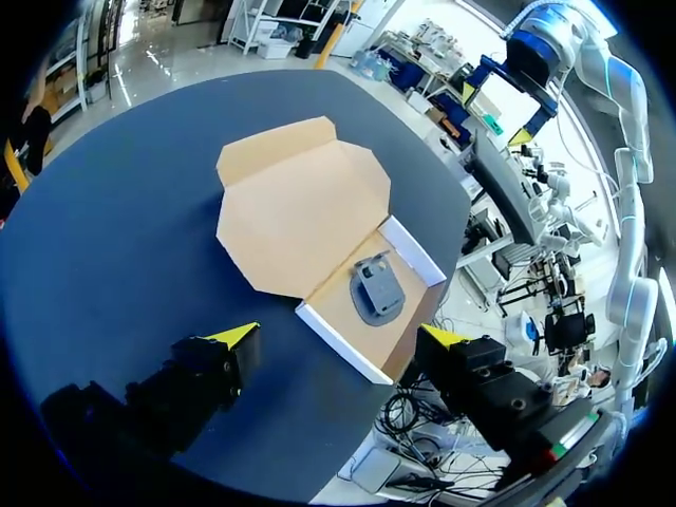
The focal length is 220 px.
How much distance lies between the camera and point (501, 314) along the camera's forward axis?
1.866 m

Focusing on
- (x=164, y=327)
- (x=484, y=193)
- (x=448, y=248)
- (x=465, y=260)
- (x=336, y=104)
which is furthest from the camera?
(x=465, y=260)

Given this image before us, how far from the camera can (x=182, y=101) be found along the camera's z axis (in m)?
0.288

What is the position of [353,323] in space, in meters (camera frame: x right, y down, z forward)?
(0.017, 0.096, 0.271)

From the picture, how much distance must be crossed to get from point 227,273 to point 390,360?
0.760 ft

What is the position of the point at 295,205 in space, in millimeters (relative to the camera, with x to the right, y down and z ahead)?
(-48, -46, 235)

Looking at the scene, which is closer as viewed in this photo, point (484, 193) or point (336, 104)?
point (336, 104)

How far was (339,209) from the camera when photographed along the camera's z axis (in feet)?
0.893

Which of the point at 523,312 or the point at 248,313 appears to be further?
the point at 523,312

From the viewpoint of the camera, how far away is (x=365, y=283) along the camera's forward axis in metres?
0.282

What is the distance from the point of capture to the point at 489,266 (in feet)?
4.945

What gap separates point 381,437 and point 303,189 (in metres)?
1.136

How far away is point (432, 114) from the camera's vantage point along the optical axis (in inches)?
126.62

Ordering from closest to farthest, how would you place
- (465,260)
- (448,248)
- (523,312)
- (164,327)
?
(164,327), (448,248), (465,260), (523,312)

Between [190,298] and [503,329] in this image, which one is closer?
[190,298]

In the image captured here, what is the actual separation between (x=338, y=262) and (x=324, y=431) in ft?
0.682

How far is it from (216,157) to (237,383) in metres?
0.317

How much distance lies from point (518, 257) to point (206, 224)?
84.72 inches

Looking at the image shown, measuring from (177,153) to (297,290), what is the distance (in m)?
0.279

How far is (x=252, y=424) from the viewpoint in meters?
0.169

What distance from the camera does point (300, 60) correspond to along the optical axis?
2268 millimetres

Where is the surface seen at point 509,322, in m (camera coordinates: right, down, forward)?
(1.843, 0.812, 1.803)

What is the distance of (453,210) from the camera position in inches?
20.69
